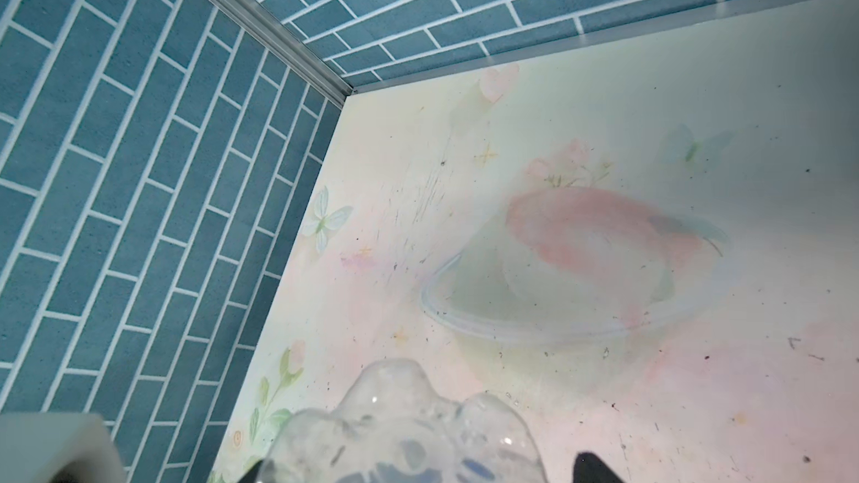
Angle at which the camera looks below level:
48 degrees
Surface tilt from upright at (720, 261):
90 degrees
